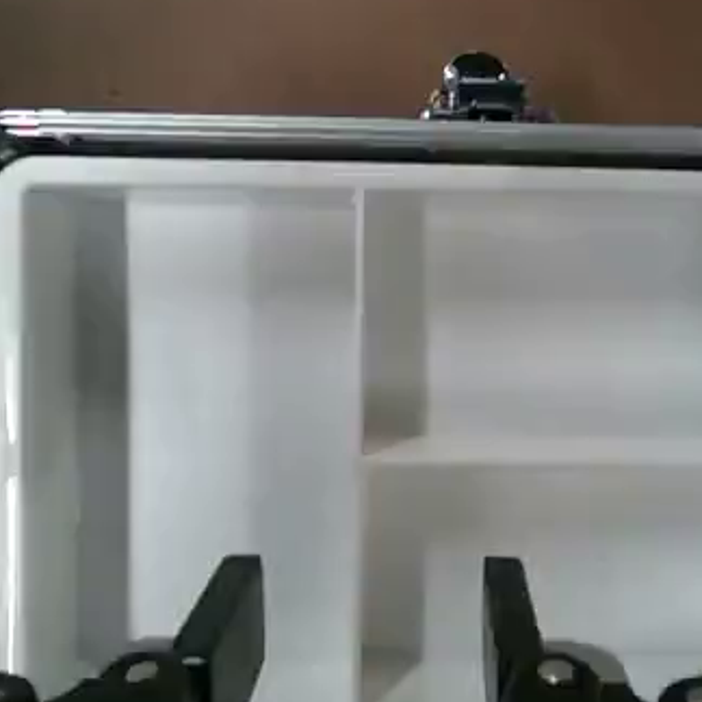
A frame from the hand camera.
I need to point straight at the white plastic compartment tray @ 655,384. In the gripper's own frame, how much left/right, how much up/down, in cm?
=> You'd move 7.2 cm to the right and 2.5 cm up.
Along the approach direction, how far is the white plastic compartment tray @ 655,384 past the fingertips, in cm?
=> That'd be 8.1 cm.
